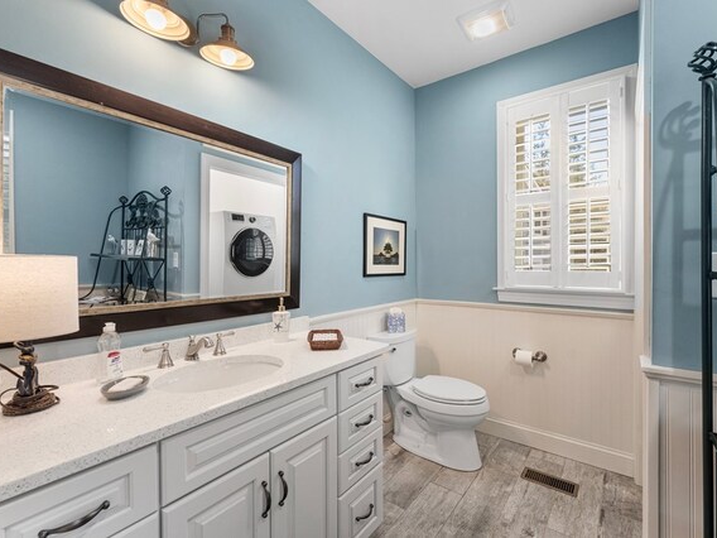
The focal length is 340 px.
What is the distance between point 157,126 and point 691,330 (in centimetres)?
205

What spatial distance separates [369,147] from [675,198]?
5.85ft

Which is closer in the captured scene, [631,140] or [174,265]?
[174,265]

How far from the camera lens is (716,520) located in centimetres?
97

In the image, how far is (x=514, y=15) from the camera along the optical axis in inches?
80.4

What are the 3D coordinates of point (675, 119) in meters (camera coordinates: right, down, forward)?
(1.06, -0.50, 1.11)

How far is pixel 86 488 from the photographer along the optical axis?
2.44 feet

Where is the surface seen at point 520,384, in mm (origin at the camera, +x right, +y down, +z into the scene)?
(1160, 824, 2407)

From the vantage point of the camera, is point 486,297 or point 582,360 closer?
point 582,360

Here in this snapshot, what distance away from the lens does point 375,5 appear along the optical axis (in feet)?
6.59

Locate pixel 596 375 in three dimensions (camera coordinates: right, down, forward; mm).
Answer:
(1514, 678, 2129)

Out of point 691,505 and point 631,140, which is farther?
point 631,140

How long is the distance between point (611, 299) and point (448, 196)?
4.37ft

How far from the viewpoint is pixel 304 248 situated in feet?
6.53

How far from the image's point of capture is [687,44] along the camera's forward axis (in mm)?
1102

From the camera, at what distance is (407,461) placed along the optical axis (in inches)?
87.7

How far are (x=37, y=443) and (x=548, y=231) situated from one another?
8.52 feet

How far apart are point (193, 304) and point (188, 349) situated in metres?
0.19

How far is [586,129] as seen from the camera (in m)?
2.16

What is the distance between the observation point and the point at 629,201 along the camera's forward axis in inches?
78.3

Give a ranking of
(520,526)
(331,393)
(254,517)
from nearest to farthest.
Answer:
(254,517) → (331,393) → (520,526)

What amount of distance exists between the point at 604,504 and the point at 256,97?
110 inches

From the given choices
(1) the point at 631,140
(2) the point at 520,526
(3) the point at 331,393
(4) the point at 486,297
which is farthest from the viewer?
(4) the point at 486,297
